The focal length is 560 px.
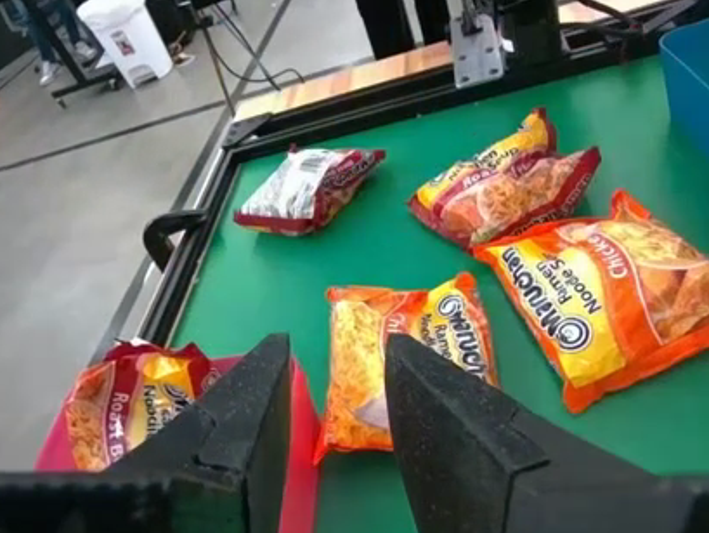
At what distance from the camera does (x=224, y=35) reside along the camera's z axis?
154.44 inches

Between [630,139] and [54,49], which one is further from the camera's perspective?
[54,49]

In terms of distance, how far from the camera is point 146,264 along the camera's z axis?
2208mm

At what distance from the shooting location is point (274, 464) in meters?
0.079

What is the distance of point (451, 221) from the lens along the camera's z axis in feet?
1.501

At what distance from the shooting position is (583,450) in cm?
6.6

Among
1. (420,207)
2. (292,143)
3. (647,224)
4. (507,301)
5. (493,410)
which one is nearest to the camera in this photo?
(493,410)

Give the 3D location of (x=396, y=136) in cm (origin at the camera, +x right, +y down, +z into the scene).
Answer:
(4.4, -14.4, 63.1)

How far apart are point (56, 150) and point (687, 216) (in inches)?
153.55

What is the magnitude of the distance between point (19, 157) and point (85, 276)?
1.979 metres

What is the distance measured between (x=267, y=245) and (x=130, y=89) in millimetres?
3859

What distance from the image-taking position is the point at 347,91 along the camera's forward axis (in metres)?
0.736

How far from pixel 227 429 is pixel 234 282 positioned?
1.582 ft

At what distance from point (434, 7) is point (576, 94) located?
1.670ft

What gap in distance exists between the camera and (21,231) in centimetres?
282.0

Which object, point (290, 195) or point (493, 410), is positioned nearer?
point (493, 410)

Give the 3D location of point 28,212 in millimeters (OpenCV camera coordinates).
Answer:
(-1836, -303, 2960)

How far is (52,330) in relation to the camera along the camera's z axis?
2.091 meters

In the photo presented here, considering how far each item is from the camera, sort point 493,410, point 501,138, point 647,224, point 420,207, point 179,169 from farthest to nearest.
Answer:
1. point 179,169
2. point 501,138
3. point 420,207
4. point 647,224
5. point 493,410

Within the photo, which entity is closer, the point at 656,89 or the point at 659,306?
the point at 659,306

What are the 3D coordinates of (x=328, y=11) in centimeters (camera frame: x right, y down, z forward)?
(-17.2, -163.8, 358.0)

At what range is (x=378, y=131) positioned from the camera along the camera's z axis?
25.67 inches

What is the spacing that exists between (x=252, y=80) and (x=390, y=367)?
10.987ft
